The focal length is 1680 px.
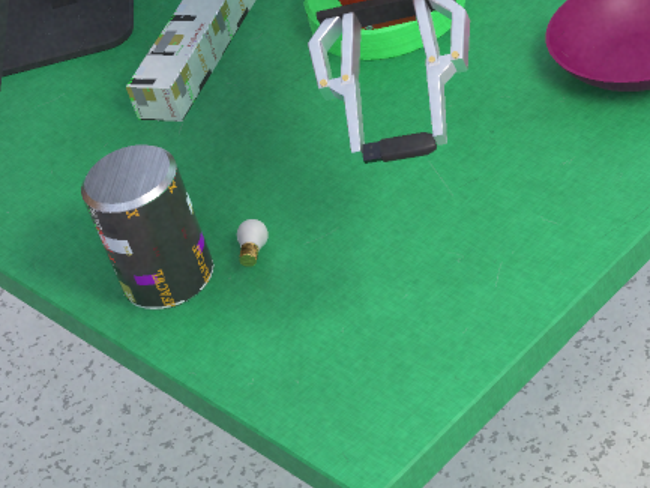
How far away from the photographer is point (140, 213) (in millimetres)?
1220

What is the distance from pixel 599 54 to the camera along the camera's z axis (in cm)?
138.6

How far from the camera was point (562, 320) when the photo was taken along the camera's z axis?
3.904ft

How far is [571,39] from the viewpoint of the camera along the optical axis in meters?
1.389

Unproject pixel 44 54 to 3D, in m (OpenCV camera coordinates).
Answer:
(-0.264, -0.178, 1.575)

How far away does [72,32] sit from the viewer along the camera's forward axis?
159.3cm

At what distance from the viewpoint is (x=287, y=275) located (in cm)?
128.4

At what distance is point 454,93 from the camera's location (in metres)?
1.400

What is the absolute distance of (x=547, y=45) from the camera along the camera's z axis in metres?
1.359

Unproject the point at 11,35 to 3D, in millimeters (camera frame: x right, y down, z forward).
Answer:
(-303, -202, 1615)

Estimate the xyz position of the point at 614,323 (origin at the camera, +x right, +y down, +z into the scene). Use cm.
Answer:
(35.4, 9.7, 207.8)

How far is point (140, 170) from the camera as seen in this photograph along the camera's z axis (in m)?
1.240
